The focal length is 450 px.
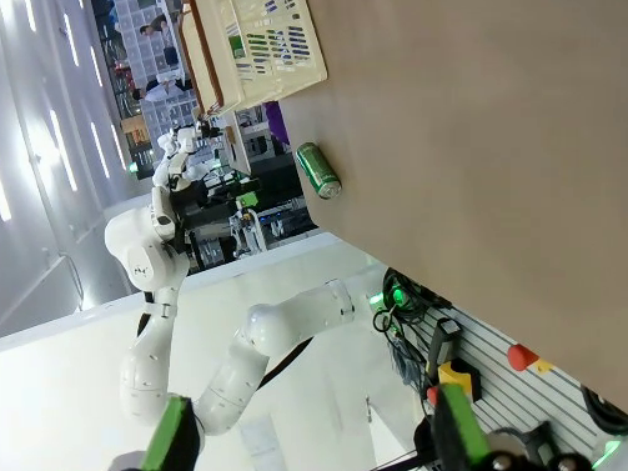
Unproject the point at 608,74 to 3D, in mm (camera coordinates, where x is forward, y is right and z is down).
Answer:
(269, 220, -121)

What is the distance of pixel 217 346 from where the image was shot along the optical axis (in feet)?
6.419

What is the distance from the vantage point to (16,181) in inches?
117.98

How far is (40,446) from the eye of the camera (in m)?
1.756

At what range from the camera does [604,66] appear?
27.0 centimetres

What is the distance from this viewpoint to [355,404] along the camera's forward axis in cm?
226.6

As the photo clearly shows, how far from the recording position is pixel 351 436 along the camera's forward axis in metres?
2.314

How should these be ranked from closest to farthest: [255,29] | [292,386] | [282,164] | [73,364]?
[255,29] < [73,364] < [292,386] < [282,164]

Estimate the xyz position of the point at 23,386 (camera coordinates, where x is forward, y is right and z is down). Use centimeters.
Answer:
(168.3, -133.6, 69.0)

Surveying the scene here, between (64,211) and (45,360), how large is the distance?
270.3 cm

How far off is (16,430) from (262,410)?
1265 millimetres

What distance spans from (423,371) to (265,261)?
111.3cm

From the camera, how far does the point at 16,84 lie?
330.7 centimetres

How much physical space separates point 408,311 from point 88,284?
153.74 inches

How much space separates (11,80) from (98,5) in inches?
181.72

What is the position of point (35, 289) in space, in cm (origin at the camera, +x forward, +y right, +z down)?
(279.7, -200.6, 37.2)

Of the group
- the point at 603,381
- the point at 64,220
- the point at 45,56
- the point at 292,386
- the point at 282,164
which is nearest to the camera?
the point at 603,381

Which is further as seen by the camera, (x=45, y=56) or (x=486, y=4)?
(x=45, y=56)

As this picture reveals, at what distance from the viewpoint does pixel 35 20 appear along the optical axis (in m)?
4.112

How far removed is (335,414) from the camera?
224.2 centimetres

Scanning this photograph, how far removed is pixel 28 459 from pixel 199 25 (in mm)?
2210

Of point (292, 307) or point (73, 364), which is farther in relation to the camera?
point (73, 364)

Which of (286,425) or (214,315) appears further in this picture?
(286,425)
